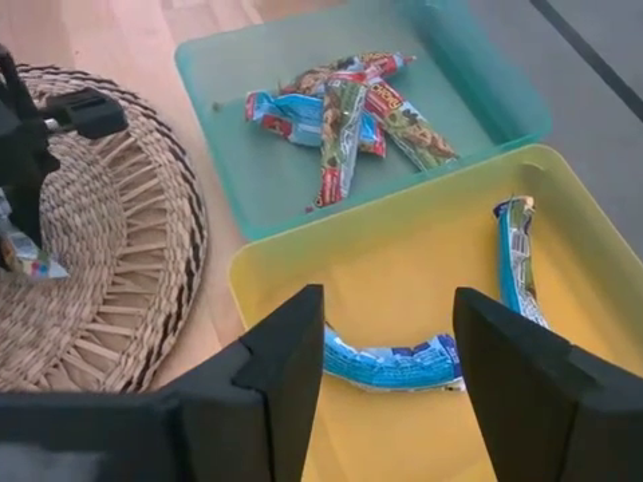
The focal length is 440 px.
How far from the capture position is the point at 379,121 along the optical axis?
38.1 centimetres

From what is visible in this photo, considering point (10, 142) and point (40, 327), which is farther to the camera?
point (40, 327)

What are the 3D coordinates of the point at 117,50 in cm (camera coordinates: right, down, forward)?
(-20.1, -18.9, 43.8)

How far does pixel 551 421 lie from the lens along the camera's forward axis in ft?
0.207

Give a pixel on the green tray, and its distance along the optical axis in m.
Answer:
(457, 54), 0.402 m

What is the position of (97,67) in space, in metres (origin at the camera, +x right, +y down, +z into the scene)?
(-0.215, -0.167, 0.428)

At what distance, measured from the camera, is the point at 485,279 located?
33.2cm

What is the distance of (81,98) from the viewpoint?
0.299m

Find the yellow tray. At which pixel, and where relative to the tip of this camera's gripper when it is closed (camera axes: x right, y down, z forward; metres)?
[591,280], offset (0.185, 0.012, 0.203)

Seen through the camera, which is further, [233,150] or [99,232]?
[233,150]

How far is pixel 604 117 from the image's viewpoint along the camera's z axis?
1506mm

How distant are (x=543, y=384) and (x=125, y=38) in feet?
1.637

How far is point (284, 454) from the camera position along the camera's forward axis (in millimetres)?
68

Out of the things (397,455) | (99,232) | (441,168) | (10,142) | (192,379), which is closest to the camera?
(192,379)

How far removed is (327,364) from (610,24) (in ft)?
6.953

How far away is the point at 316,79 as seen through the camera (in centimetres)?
39.2

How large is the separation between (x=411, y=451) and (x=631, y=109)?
1776 millimetres

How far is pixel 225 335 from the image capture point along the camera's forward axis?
1.041 feet

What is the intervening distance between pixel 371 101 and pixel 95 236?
9.98 inches
